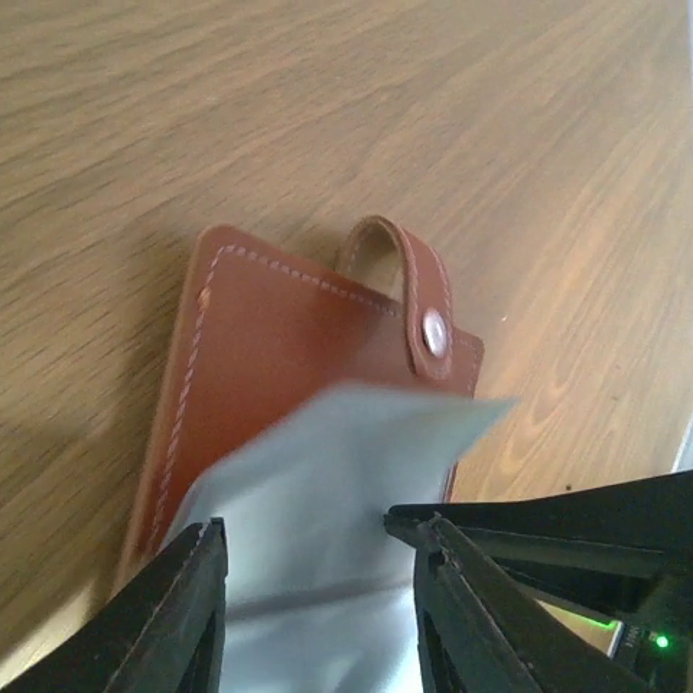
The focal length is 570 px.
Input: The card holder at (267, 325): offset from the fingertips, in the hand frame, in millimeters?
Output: Left by 10 millimeters, up by 27 millimeters, forward by 35 millimeters.
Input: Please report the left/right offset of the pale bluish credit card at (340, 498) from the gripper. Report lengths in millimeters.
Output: Right by 5 millimeters.
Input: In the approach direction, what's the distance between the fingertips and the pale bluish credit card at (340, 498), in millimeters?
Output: 38 millimeters.
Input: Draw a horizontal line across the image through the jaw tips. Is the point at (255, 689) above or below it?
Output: Below.
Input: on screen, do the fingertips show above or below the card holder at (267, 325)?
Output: Below.
